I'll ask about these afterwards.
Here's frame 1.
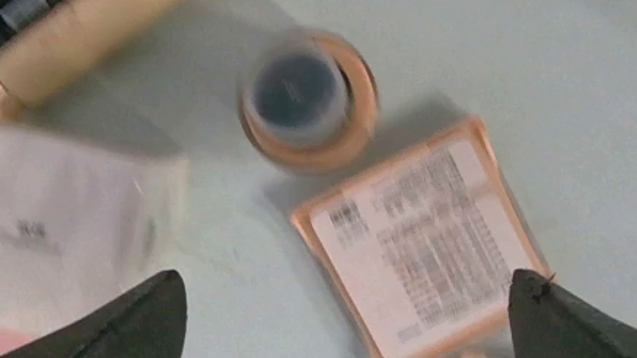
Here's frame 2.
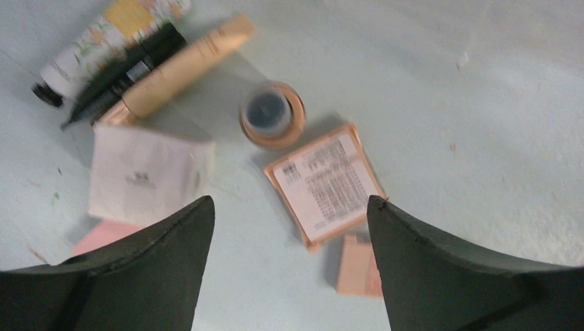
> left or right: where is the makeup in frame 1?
left
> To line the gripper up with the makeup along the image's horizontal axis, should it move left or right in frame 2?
left
